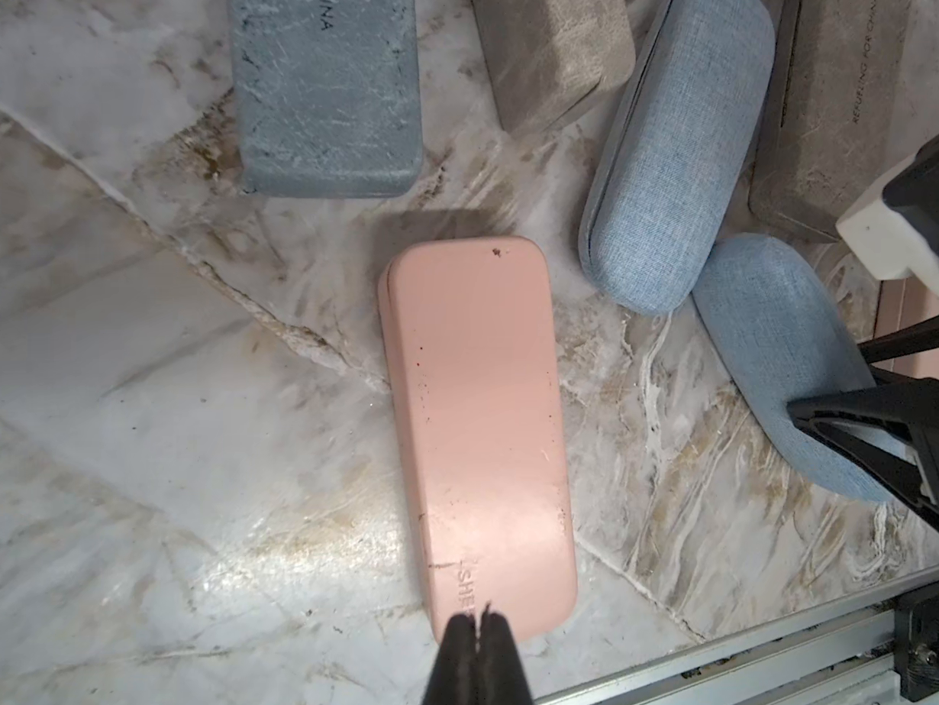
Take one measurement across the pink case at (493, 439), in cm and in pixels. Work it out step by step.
Actual size ≈ 6.9 cm
Opposite edges: (400, 448), (562, 433)
Size in the image = √((562 - 400)² + (448 - 433)²) = 163 px
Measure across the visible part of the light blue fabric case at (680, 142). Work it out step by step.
Actual size ≈ 6.5 cm
Opposite edges: (616, 119), (742, 164)
Size in the image = √((742 - 616)² + (164 - 119)²) = 134 px
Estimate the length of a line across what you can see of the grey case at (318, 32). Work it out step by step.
Actual size ≈ 6.2 cm
Opposite edges: (232, 38), (414, 27)
Size in the image = √((414 - 232)² + (38 - 27)²) = 182 px
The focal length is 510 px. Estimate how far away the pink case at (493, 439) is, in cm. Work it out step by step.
Distance from the camera = focal length · actual size / size in the image = 510 · 6.9 / 163 = 21.6 cm
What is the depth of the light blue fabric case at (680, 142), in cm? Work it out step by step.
Distance from the camera = focal length · actual size / size in the image = 510 · 6.5 / 134 = 24.7 cm
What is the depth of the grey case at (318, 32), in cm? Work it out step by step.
Distance from the camera = focal length · actual size / size in the image = 510 · 6.2 / 182 = 17.4 cm
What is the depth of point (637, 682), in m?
0.28
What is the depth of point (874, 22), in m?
0.28
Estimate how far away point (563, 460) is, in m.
0.22
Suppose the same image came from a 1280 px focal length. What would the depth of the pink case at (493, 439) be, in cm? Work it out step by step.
Distance from the camera = focal length · actual size / size in the image = 1280 · 6.9 / 163 = 54.2 cm
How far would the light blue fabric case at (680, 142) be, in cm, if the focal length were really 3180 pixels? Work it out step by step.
Distance from the camera = focal length · actual size / size in the image = 3180 · 6.5 / 134 = 154.3 cm
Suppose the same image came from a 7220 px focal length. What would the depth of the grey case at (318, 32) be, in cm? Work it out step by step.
Distance from the camera = focal length · actual size / size in the image = 7220 · 6.2 / 182 = 246.0 cm
